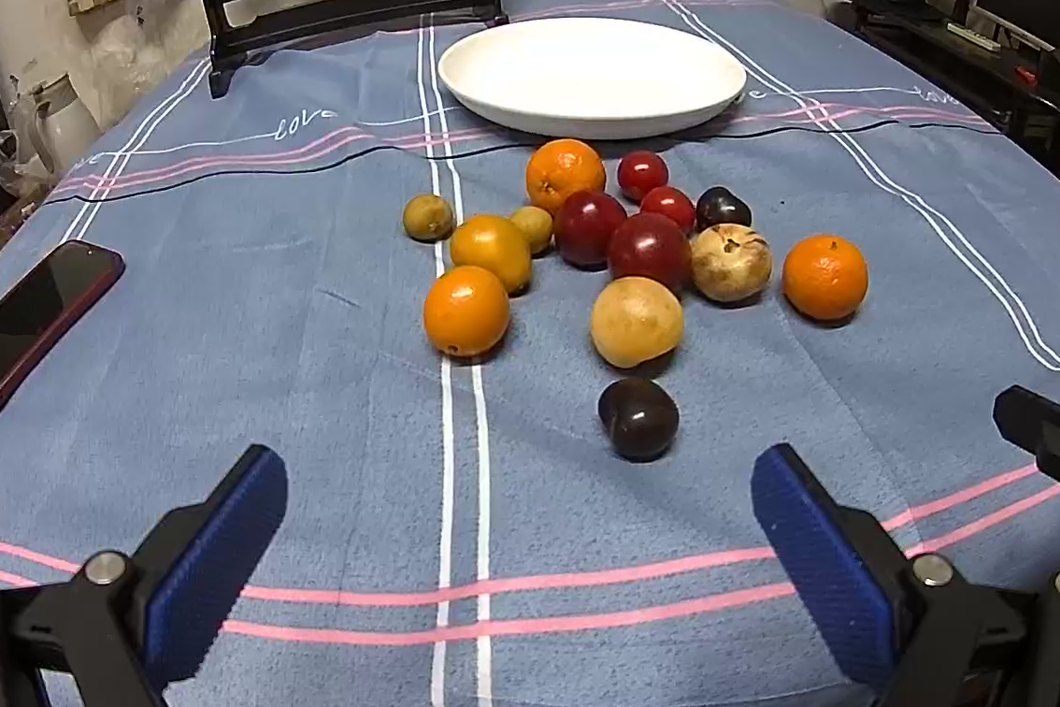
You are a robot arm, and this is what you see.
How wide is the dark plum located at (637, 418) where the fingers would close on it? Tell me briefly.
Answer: I'd put it at 2.8 centimeters.
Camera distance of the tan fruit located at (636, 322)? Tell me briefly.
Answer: Estimated at 22.4 centimeters.
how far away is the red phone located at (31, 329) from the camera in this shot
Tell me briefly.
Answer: Roughly 26.8 centimeters.
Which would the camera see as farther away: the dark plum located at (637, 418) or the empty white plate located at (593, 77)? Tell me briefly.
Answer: The empty white plate is the more distant one.
